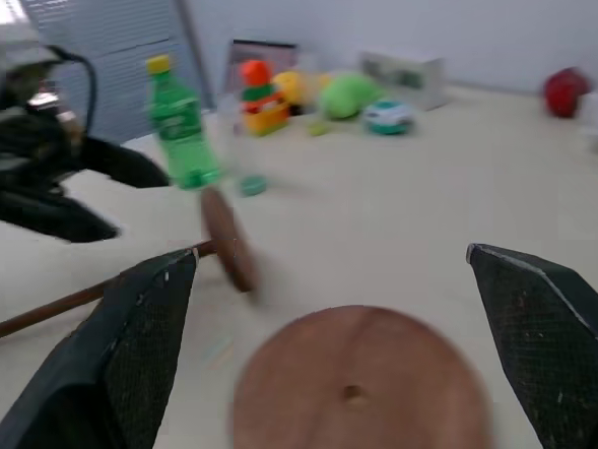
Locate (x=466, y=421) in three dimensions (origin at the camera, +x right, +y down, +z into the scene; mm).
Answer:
(86, 101, 205)

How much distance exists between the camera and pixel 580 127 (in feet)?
1.571

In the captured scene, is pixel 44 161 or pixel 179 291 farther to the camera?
pixel 44 161

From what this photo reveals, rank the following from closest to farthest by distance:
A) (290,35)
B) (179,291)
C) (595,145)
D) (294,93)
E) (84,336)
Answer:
(84,336)
(179,291)
(595,145)
(294,93)
(290,35)

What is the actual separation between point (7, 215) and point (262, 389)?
0.644 ft

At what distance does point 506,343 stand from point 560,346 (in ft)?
0.060

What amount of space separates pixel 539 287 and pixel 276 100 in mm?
623

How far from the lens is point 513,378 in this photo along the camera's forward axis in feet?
0.270

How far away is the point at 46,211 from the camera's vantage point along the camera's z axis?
0.252 meters

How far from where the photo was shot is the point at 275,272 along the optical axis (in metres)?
0.344

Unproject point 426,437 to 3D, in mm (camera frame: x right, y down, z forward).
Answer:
(64, 107, 201)

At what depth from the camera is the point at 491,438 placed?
20.2cm

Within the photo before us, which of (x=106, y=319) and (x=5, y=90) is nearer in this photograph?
(x=106, y=319)

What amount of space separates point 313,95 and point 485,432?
514 mm

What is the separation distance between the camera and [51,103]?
0.268m

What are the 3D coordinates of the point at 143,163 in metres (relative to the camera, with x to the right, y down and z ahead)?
(-0.131, -0.052, 0.335)

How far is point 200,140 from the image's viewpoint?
50.7 cm

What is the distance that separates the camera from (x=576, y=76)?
1.618ft

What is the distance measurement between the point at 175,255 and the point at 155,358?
25mm

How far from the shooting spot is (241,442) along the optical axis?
21.7 cm

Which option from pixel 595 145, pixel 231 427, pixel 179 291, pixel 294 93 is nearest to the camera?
pixel 179 291

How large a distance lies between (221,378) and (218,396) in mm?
14

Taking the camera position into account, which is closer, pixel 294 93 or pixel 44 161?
pixel 44 161
